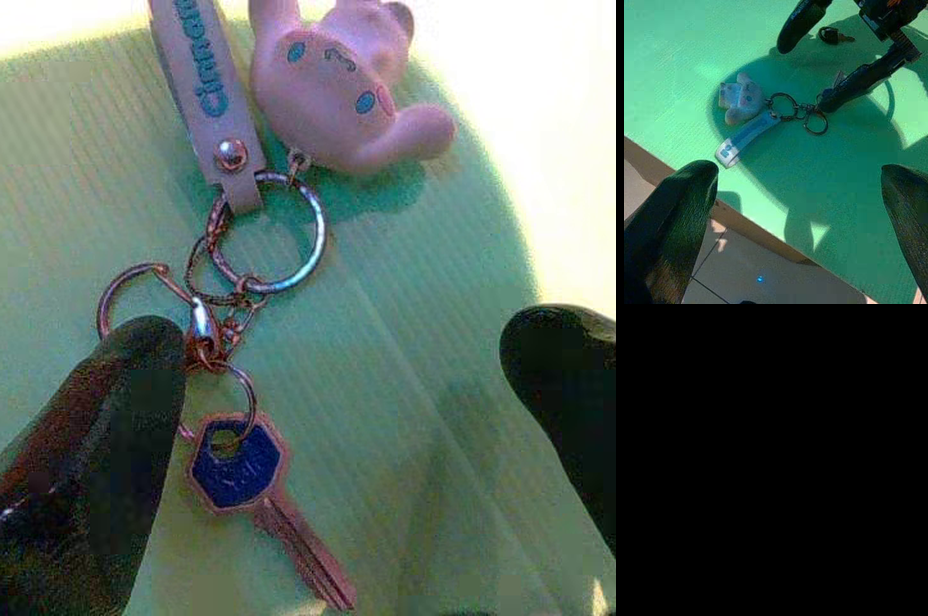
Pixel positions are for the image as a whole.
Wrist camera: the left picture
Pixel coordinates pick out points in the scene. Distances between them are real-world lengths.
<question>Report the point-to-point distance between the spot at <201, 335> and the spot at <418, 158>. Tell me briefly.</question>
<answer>Somewhere around 5.8 centimetres.</answer>
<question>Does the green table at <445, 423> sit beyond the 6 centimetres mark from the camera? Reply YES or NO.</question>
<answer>YES.</answer>
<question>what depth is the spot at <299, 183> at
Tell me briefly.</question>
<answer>11.2 centimetres or so.</answer>
